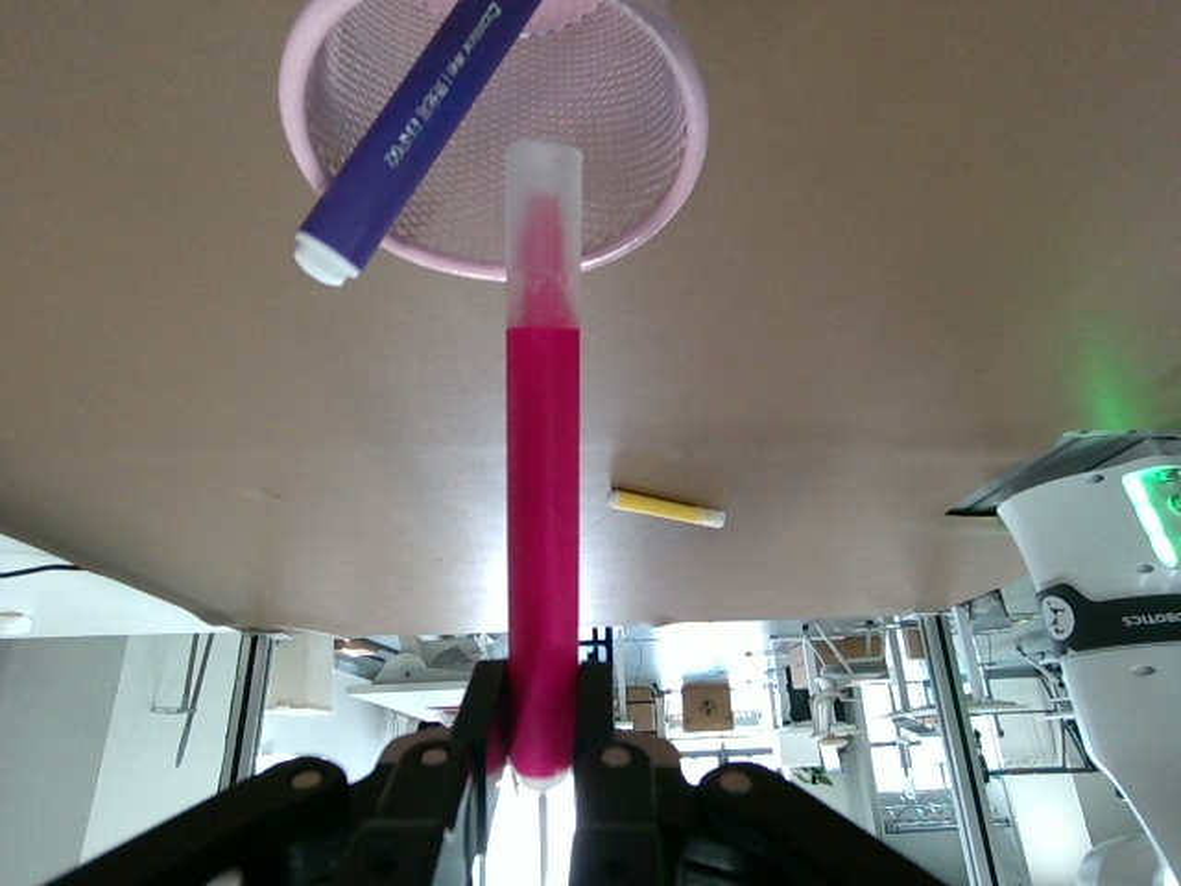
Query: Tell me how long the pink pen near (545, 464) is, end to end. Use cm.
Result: 12.5 centimetres
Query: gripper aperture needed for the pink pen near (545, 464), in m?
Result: 0.014 metres
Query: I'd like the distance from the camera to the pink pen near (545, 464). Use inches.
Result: 5.5 inches
